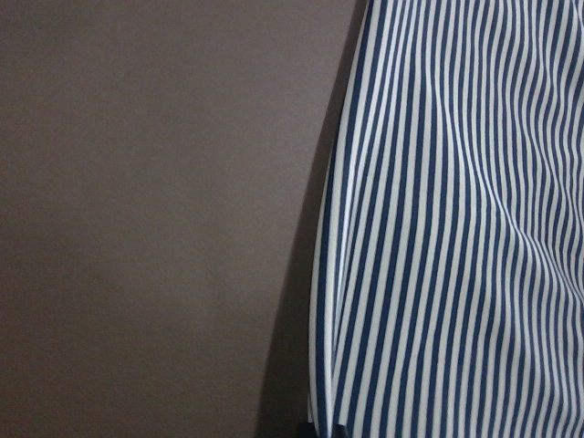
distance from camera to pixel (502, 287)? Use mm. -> 209 mm
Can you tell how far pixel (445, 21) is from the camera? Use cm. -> 22.5 cm
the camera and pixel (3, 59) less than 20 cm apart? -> Yes
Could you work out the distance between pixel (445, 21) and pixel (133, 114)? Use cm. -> 17.0 cm
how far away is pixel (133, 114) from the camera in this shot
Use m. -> 0.153 m
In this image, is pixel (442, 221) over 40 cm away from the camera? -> No
